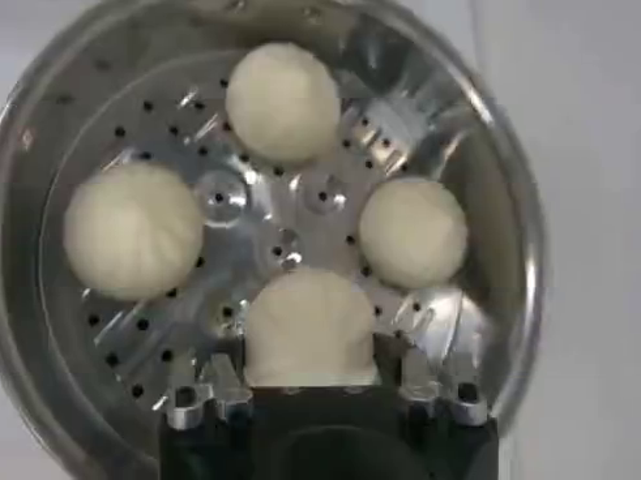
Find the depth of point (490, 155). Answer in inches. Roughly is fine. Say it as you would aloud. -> eleven inches
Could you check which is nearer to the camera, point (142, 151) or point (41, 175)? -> point (41, 175)
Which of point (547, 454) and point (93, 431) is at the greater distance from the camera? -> point (547, 454)
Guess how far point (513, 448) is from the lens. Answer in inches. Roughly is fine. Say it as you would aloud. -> nineteen inches
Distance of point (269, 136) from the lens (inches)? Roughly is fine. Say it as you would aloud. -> ten inches
